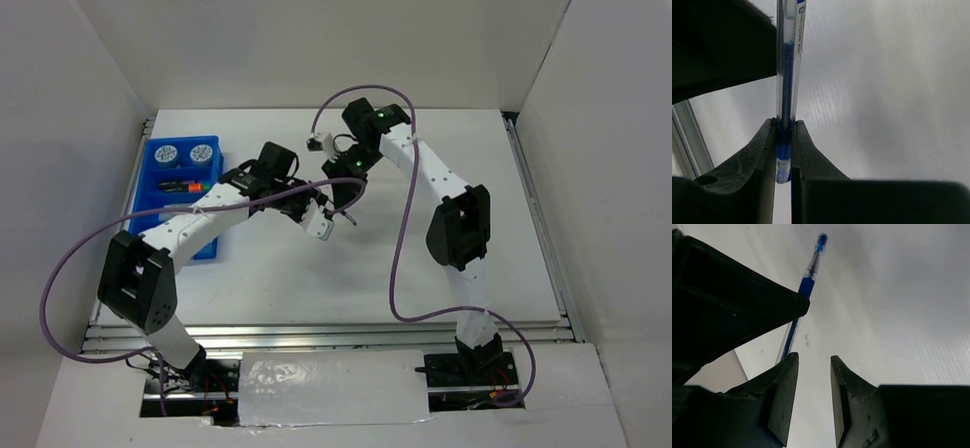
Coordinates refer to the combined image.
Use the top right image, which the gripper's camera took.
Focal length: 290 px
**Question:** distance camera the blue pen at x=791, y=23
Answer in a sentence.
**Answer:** The blue pen at x=791, y=23 lies at roughly 10 cm from the camera.

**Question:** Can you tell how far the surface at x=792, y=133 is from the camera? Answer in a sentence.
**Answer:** The z-distance from the camera to the surface at x=792, y=133 is 12 cm.

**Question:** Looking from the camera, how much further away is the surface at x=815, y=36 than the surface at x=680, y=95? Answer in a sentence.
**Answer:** Relative to the camera, the surface at x=815, y=36 is deeper than the surface at x=680, y=95 by 18 cm.

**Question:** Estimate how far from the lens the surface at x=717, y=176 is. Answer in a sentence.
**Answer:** The estimated depth of the surface at x=717, y=176 from the camera is 8 cm.

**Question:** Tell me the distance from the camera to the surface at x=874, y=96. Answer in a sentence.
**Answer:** Relative to the camera, the surface at x=874, y=96 sits at a depth of 28 cm.

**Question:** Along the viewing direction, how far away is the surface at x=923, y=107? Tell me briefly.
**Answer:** The surface at x=923, y=107 is at a depth of 27 cm.

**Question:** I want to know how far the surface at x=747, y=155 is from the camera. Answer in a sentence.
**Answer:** The photo places the surface at x=747, y=155 at a depth of 10 cm.

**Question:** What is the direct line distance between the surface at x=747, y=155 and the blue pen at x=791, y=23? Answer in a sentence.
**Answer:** In the real scene, the surface at x=747, y=155 and the blue pen at x=791, y=23 are separated by 5 cm, point to point.

